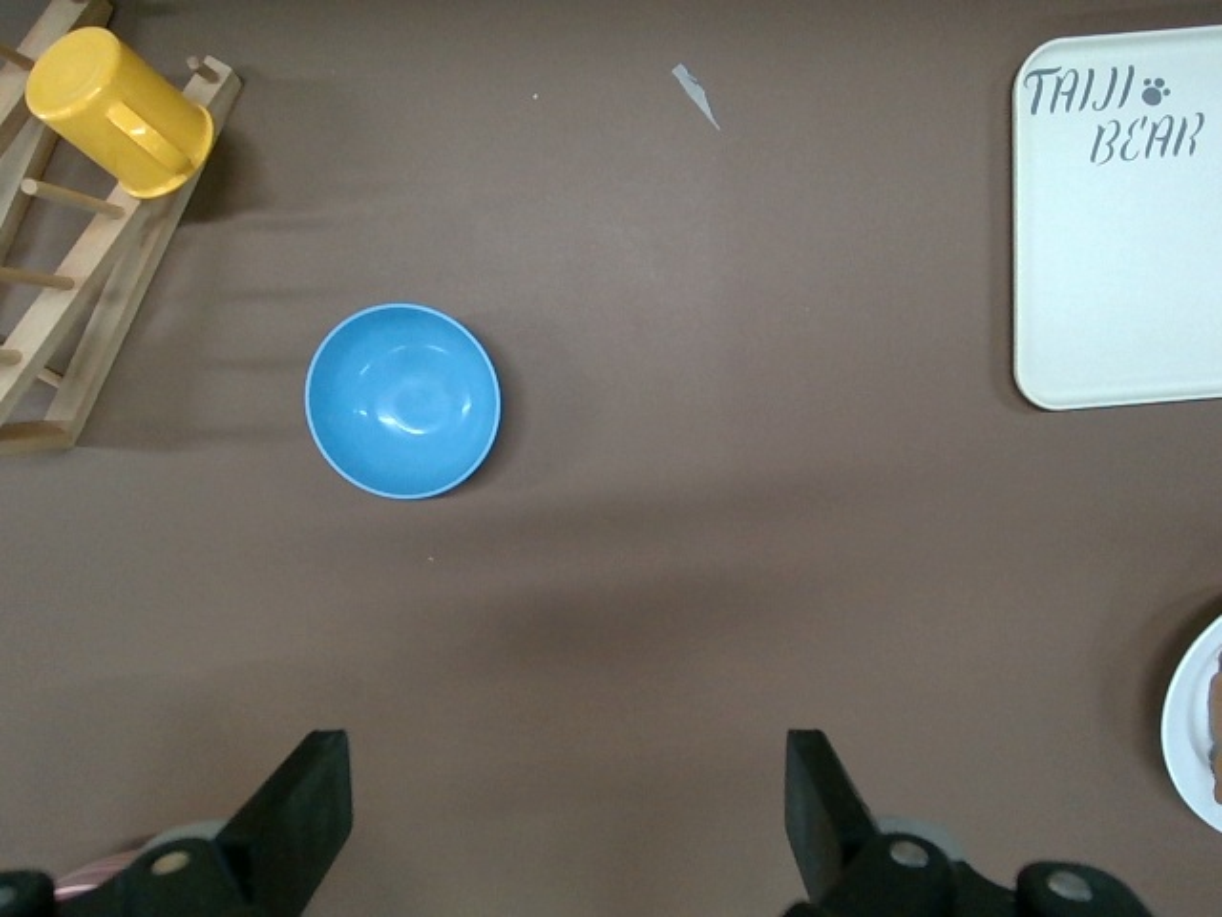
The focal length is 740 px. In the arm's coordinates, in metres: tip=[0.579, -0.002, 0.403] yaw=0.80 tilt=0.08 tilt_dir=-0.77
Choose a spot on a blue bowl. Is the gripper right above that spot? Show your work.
Blue bowl: pixel (401, 383)
Where the gripper would land: (604, 458)
Error right in the picture ≈ -0.148 m
Error up in the picture ≈ 0.060 m
Picture right, in the arm's axes = (cos(yaw), sin(yaw)) = (cos(0.80), sin(0.80)) = (0.697, 0.717)
Picture up, in the arm's axes = (-sin(yaw), cos(yaw)) = (-0.717, 0.697)
Move = error right × picture right + error up × picture up = -0.148 × (0.697, 0.717) + 0.060 × (-0.717, 0.697) = (-0.146, -0.064) m
Target = tip + move = (0.579, -0.002) + (-0.146, -0.064) = (0.433, -0.066) m
Distance to move = √((-0.146)² + (-0.064)²) = 0.159 m
Lined up (within 0.02 m)? 0.159 ≥ 0.02, so no
